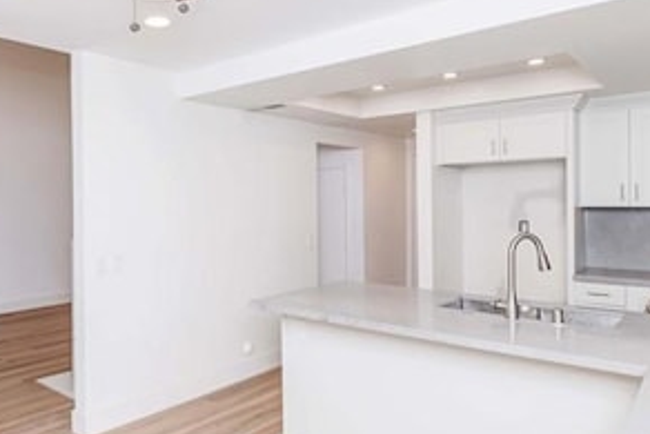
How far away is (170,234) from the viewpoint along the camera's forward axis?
12.9 feet

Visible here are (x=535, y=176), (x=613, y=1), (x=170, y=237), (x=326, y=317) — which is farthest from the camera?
(x=535, y=176)

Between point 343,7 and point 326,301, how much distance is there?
4.88 feet

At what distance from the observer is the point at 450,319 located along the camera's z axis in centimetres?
281

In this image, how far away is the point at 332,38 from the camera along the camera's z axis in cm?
312

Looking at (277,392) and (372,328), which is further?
(277,392)

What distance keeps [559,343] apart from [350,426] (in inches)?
49.3

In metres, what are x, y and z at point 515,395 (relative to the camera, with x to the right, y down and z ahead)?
(0.77, 0.75, 2.72)

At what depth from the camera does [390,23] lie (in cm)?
289

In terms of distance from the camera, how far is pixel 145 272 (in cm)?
375

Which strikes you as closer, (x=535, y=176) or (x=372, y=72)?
(x=372, y=72)

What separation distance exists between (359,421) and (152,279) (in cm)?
160

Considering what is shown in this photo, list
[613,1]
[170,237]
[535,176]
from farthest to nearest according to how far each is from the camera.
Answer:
[535,176]
[170,237]
[613,1]

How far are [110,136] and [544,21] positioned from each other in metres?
2.42

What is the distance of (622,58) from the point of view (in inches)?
131

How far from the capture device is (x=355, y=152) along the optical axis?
6204mm

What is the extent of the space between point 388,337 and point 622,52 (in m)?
1.82

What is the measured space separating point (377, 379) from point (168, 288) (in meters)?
1.60

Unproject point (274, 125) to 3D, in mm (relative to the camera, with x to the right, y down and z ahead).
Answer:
(-458, -773, 4889)

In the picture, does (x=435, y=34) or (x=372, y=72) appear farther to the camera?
(x=372, y=72)

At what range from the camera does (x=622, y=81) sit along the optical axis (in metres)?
3.95

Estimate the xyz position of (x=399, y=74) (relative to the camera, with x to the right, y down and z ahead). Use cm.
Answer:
(39, -83, 348)

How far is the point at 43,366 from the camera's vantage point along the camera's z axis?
184 inches
